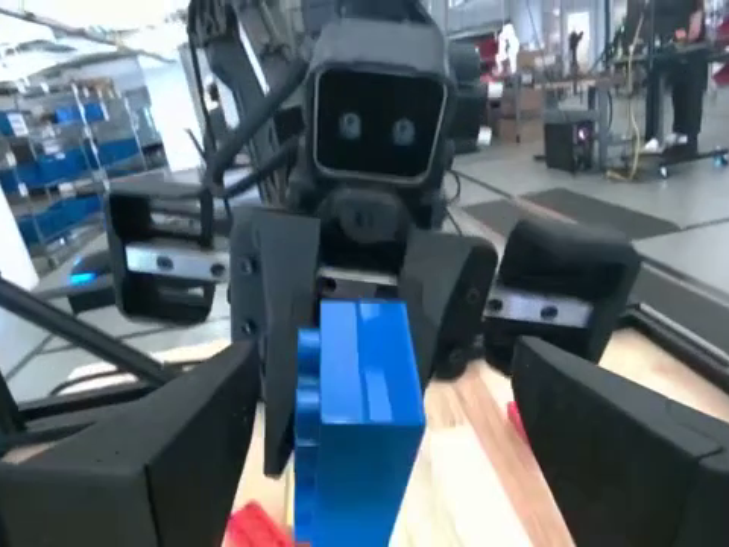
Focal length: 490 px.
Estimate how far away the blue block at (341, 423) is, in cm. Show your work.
True span ≈ 2.7 cm
Opposite edges: (295, 423), (424, 423)
Apparent span = 424 − 295 = 129 px
Depth = focal length × true span / apparent span = 490 × 2.7 / 129 = 10.3 cm
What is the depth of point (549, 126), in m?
4.70
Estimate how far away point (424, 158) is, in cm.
18.2
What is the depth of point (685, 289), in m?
2.24
